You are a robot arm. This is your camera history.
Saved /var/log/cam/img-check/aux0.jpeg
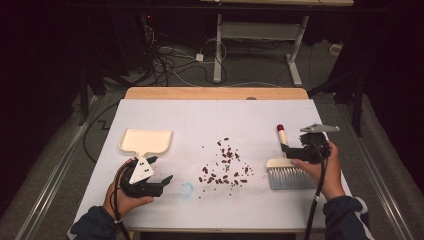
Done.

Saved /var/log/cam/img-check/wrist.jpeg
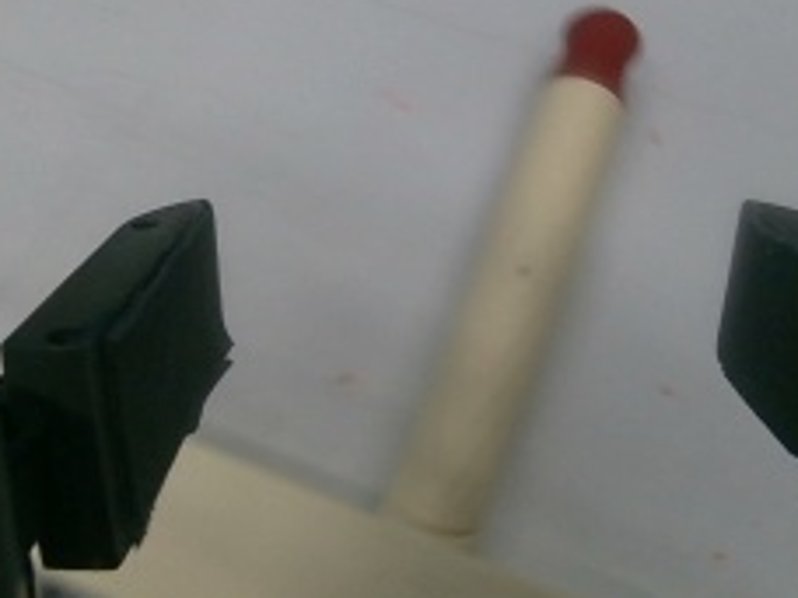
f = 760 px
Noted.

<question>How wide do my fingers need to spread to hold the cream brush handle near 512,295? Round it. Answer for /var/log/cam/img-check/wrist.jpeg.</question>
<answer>Something like 1 inch.</answer>
